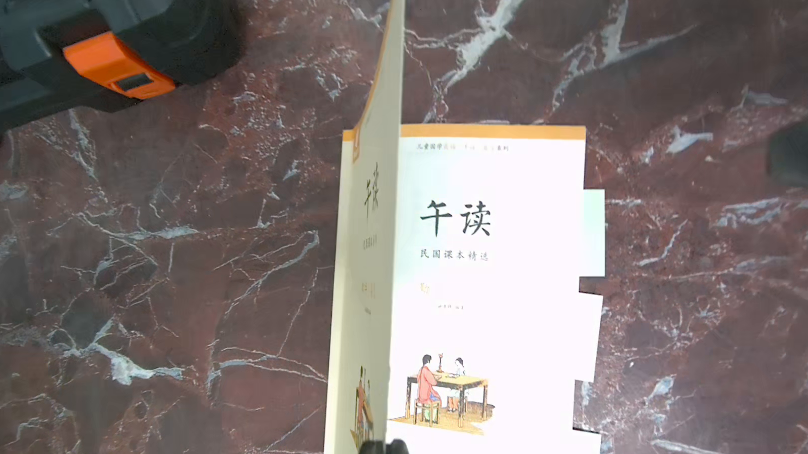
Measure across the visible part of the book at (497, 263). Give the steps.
True size ≈ 17.6 cm
Opposite edges: (336, 254), (603, 270)
Size in pixels = √((603 − 336)² + (270 − 254)²) = 267 px
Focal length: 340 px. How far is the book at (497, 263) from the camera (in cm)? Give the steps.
Distance from the camera = focal length × true size ÷ size in pixels = 340 × 17.6 ÷ 267 = 22.4 cm
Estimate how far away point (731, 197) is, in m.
0.204
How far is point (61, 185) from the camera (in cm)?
28.8
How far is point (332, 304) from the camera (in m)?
0.246
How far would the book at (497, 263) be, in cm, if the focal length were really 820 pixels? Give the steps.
Distance from the camera = focal length × true size ÷ size in pixels = 820 × 17.6 ÷ 267 = 54.1 cm
